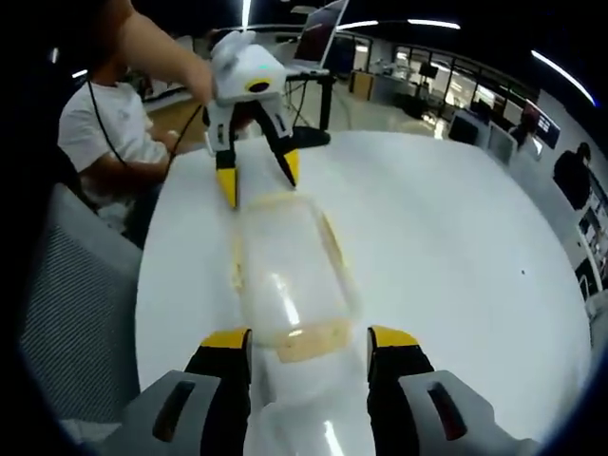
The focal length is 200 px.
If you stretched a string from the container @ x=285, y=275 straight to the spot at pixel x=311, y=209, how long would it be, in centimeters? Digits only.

10.3

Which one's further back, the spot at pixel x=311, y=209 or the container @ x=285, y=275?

spot at pixel x=311, y=209

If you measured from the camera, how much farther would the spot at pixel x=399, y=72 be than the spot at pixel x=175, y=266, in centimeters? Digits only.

294.5

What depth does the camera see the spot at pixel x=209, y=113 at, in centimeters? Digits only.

18.1

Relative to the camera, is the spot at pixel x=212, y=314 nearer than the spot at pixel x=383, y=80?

Yes

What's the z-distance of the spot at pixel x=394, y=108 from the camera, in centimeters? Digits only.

351.2

